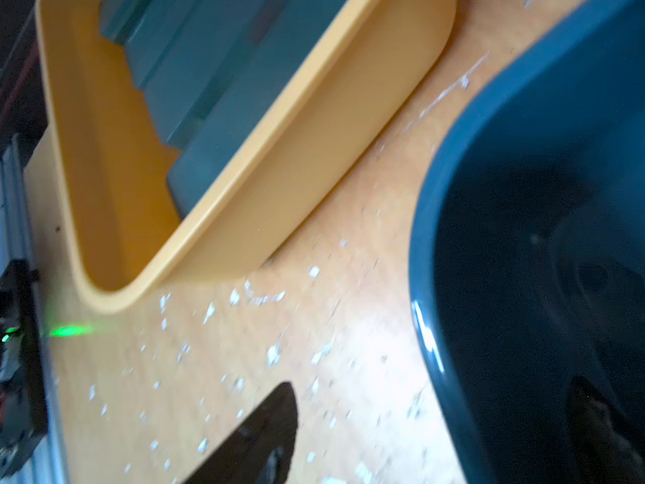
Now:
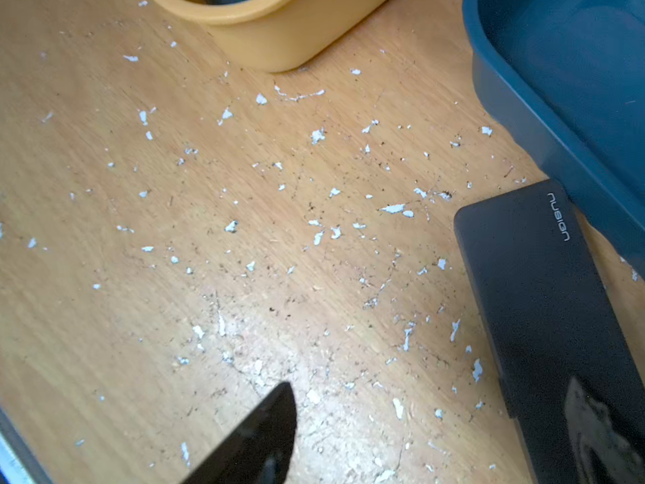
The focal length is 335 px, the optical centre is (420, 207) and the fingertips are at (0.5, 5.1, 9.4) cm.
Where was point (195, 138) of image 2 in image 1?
[189, 334]
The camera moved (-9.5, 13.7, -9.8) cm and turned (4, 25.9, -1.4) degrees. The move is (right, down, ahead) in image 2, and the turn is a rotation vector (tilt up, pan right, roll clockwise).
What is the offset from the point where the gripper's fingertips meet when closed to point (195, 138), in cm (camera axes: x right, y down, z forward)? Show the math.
Match in image 1: (189, 334)
Lens distortion: small
Without the rotation = (189, 334) rotated by (-4, -25.9, 1.4) degrees = (-204, 450)
Parallax in x = -204 - 195 = -399 px
Pixels from centre = -204 - 420 = -624 px
Depth = (focal length * move right - pixels from centre * move ahead) / parallax = (335 * (-9.5) - (-624) * (-9.8)) / (-399) = (-3182.5 - 6115.2) / (-399) = -9297.7 / (-399) = 23.3 cm
Right of the camera ~ -15.7 cm
Down from the camera ~ -4.5 cm
From the fingertips = (right, down, depth) - fingertips = (-15.7, -4.5, 23.3) - (0.5, 5.1, 9.4) = (-16.2, -9.6, 13.9) cm
Is that point where the fingertips would close? no
